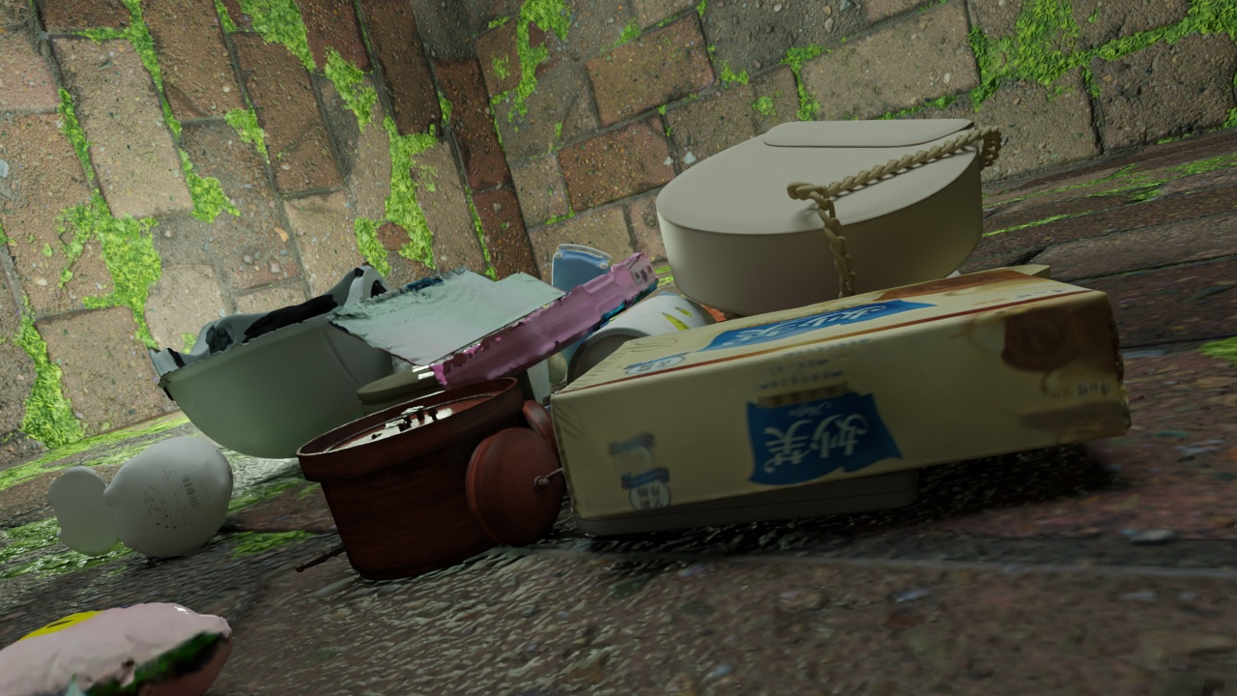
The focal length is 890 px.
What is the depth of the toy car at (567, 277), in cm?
86.5
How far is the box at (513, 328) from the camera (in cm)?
62.6
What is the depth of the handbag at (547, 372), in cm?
84.4
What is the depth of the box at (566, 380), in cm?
79.0
